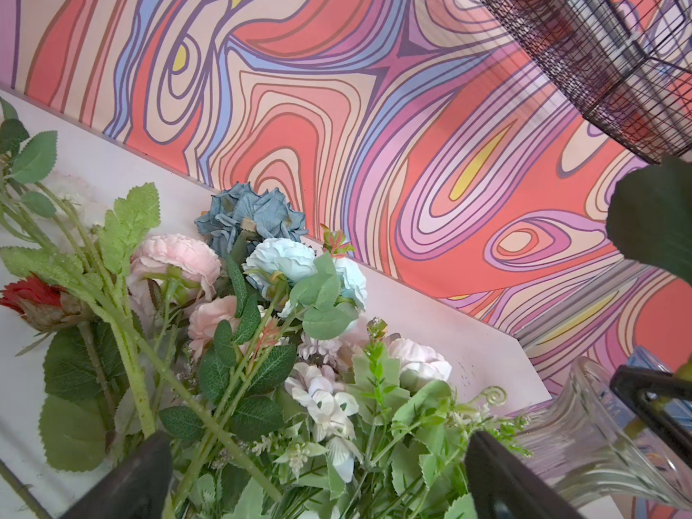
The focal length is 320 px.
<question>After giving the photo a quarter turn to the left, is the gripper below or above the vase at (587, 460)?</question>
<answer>below</answer>
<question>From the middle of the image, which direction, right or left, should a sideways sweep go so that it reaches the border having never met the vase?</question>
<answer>left</answer>
